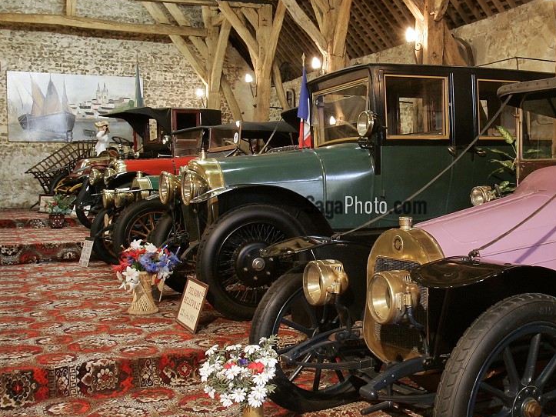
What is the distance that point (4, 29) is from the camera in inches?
637

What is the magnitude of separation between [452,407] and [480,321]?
0.29 meters

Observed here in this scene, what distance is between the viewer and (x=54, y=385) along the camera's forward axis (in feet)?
12.0

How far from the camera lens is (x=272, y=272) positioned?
450 cm

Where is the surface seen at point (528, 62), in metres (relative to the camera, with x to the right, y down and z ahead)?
(3.47, -2.02, 8.56)

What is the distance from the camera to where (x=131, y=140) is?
16296 mm

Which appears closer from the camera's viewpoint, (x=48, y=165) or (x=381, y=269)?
(x=381, y=269)

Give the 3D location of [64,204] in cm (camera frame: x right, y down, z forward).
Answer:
(-371, -7, 1201)

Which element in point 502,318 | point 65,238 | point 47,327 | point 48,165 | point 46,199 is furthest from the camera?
point 48,165

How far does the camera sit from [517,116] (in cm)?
332

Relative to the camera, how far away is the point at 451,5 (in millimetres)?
9993

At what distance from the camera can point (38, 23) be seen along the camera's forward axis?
1595cm

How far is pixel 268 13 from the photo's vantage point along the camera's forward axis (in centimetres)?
1279

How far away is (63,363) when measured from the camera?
3703 mm

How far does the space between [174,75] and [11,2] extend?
403 centimetres

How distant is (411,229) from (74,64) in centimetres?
1551

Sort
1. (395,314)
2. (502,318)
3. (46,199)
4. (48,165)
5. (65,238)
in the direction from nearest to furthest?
1. (502,318)
2. (395,314)
3. (65,238)
4. (46,199)
5. (48,165)

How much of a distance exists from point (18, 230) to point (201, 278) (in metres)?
7.66

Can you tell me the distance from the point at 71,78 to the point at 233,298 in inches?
531

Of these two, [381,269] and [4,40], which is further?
[4,40]

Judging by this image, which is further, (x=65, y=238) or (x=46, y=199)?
(x=46, y=199)

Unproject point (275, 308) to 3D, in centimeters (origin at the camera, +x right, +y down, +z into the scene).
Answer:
(0, 46, 300)

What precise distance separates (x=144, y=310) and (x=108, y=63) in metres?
13.2
